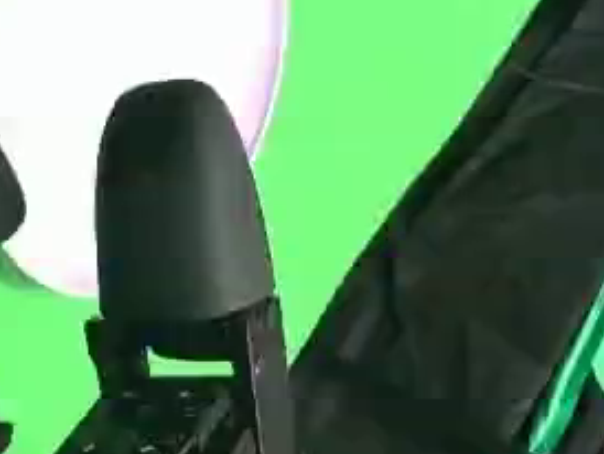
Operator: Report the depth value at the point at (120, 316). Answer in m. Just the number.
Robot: 0.125
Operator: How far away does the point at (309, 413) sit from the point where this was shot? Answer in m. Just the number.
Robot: 0.988
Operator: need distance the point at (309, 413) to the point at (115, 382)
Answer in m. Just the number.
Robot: 0.881
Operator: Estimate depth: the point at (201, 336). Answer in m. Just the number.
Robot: 0.123
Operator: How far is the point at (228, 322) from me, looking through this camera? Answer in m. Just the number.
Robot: 0.121
